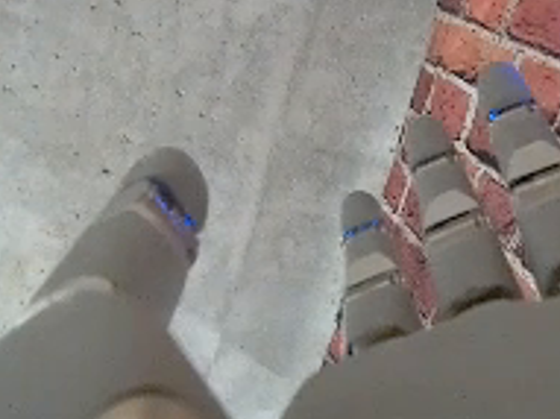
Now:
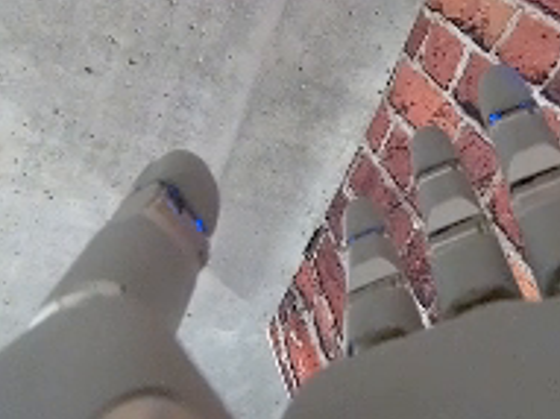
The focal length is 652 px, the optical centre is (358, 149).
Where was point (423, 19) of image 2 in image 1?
[426, 74]
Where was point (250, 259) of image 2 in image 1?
[283, 334]
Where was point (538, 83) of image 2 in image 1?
[548, 118]
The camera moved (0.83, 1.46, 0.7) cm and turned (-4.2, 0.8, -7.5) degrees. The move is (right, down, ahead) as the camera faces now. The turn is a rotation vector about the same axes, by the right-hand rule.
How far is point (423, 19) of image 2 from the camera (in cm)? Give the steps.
In image 1: (426, 74)
Lens distortion: small, but non-square pixels can throw off triangulation
Depth ~ 90.5 cm
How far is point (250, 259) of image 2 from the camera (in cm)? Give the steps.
In image 1: (283, 334)
Lens distortion: small, but non-square pixels can throw off triangulation
Depth ~ 104.3 cm
